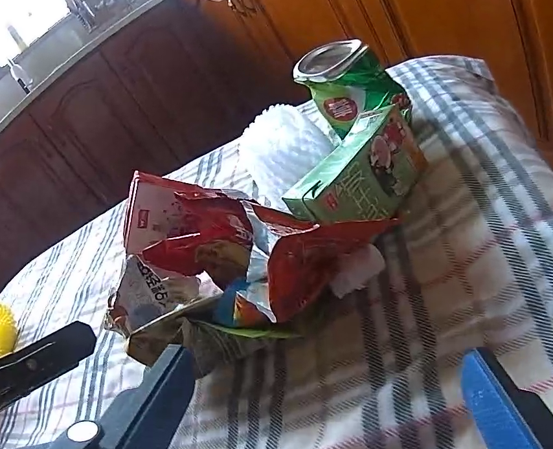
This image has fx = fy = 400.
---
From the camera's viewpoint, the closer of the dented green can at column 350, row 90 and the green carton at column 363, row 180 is the green carton.
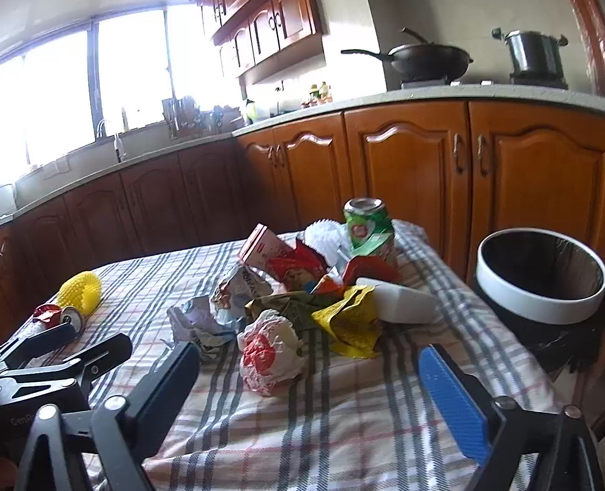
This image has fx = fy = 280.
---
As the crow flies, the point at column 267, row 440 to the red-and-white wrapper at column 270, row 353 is 0.066 m.
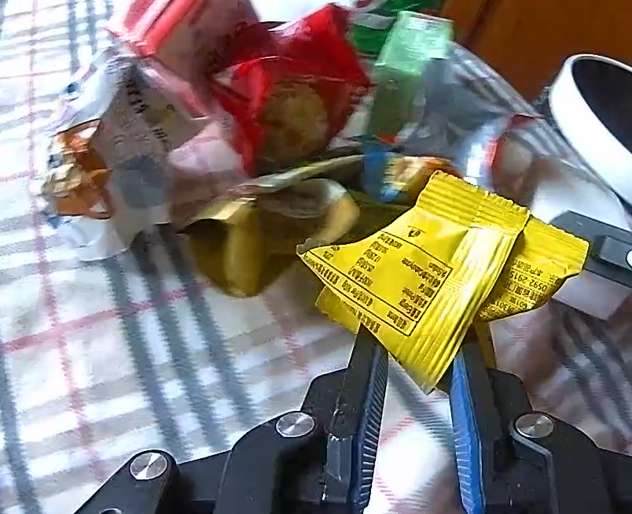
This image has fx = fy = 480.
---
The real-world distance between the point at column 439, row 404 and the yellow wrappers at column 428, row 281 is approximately 0.068 m.
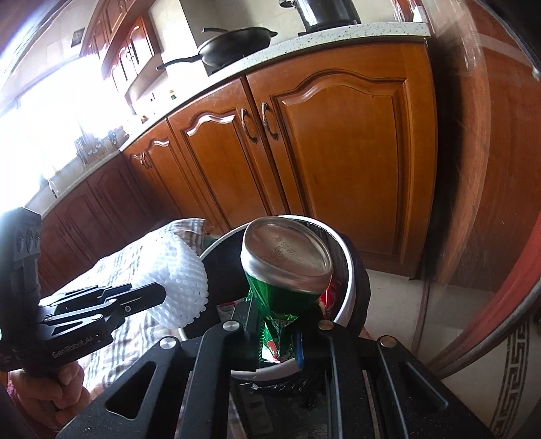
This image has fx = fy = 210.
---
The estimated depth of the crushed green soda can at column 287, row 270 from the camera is 0.083 m.
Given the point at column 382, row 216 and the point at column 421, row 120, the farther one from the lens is the point at column 382, row 216.
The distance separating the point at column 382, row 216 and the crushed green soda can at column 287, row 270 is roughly 0.533 m.
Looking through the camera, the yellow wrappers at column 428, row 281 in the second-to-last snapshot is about 0.111 m away.
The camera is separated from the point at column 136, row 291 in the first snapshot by 0.251 m.
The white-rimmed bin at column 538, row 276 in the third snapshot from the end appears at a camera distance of 0.329 m.
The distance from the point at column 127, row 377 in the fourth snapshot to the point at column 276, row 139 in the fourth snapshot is 0.580 m.
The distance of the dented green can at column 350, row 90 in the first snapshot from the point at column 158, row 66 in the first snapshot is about 1.373 m.
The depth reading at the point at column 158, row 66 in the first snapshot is 1.418 m.
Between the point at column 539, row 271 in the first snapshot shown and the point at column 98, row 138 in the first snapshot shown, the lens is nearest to the point at column 539, row 271 in the first snapshot shown.
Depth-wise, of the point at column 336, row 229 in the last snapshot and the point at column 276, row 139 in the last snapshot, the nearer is the point at column 276, row 139 in the last snapshot.
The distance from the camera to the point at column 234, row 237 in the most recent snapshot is 0.286 m.
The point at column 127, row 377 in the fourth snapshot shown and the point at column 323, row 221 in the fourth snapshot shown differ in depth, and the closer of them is the point at column 127, row 377 in the fourth snapshot shown.
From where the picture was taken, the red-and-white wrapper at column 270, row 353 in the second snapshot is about 0.194 m away.
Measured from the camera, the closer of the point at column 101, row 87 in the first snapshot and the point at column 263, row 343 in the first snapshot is the point at column 263, row 343 in the first snapshot.
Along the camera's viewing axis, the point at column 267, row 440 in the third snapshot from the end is 0.159 m out.
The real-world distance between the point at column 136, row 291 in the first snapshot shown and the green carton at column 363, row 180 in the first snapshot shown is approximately 0.160 m.
